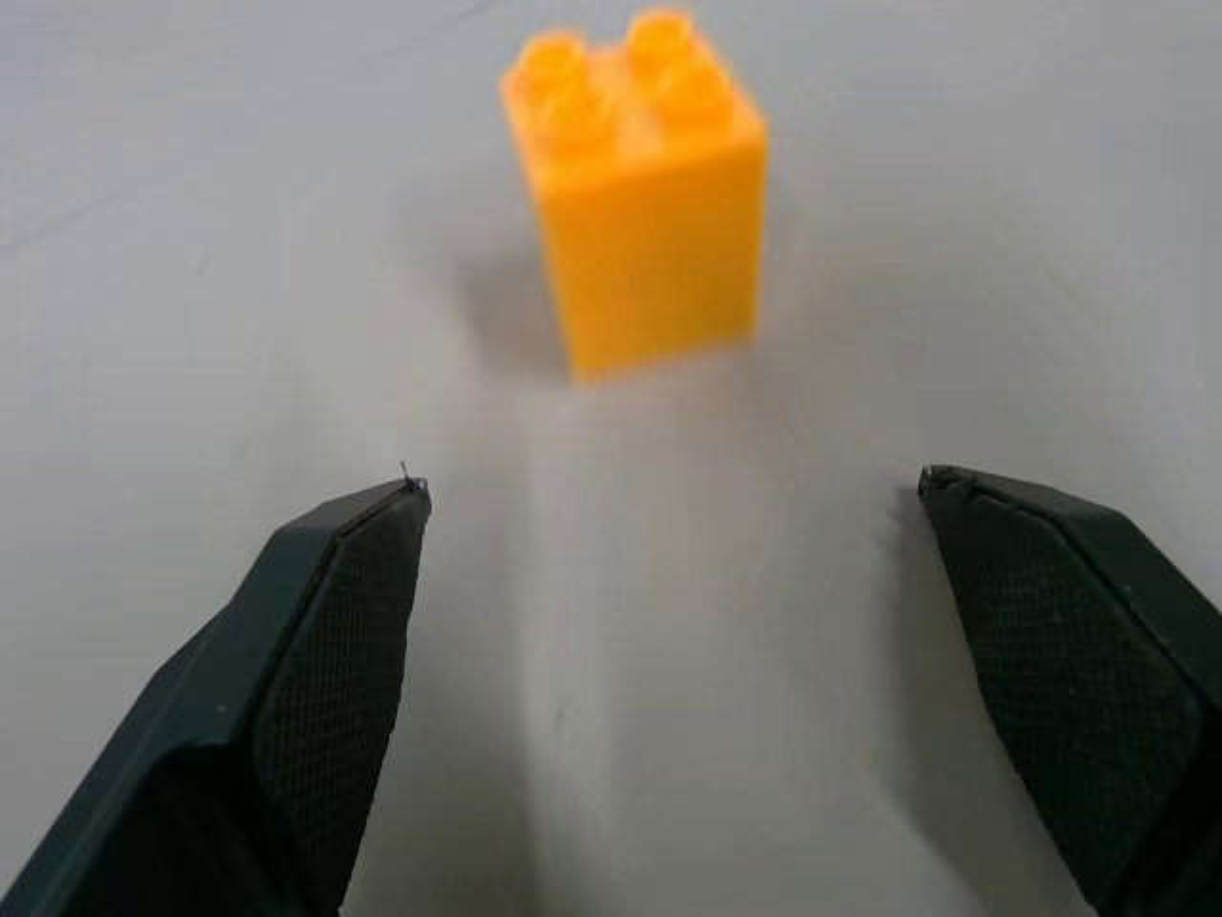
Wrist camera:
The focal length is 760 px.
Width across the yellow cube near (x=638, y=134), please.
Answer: It's about 3.1 cm across.
